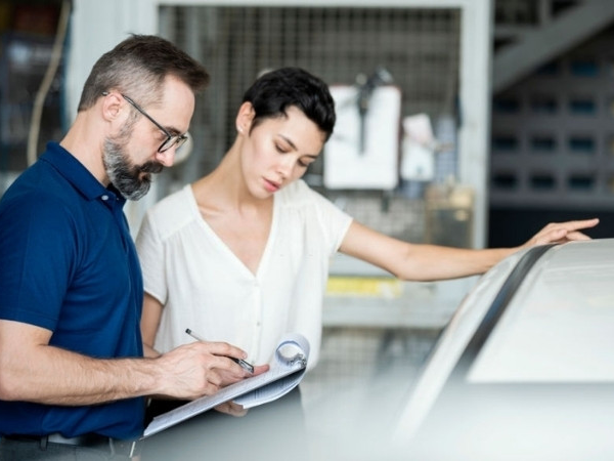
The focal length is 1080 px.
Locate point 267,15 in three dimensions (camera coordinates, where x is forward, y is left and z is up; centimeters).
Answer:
(488, 18, 97)

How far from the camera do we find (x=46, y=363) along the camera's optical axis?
2082mm

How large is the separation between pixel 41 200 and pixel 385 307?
9.56 feet

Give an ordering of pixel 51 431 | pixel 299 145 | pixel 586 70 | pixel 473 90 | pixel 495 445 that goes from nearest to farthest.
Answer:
pixel 495 445, pixel 51 431, pixel 299 145, pixel 473 90, pixel 586 70

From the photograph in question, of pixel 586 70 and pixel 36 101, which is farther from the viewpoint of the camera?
pixel 586 70

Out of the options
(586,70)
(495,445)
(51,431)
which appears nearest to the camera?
(495,445)

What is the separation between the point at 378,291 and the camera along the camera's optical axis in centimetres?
491

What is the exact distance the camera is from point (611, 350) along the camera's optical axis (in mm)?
1795

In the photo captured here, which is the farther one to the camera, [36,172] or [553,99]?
[553,99]

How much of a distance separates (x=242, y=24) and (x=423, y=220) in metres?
1.21

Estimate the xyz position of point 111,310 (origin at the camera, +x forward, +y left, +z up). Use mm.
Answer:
(2294, 419, -172)

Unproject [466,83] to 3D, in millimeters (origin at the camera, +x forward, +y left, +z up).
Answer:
(4823, -709, 655)

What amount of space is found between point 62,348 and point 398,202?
293 centimetres

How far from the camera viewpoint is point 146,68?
2370mm

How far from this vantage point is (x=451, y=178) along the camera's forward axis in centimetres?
488

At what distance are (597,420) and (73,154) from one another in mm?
1260

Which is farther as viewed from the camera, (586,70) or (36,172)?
(586,70)

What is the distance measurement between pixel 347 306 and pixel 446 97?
105 cm

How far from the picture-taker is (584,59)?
826cm

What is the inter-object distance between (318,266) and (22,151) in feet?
8.82

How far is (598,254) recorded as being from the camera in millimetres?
2260

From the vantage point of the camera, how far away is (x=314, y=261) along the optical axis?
121 inches

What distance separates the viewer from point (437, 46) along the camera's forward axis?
4886 millimetres
